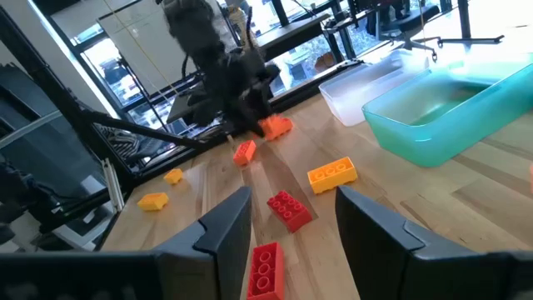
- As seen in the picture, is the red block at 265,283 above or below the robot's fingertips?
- below
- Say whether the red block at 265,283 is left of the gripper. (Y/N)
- Y
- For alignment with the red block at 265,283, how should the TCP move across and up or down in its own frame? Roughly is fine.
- left 2cm, down 17cm
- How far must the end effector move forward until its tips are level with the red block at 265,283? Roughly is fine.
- 12cm
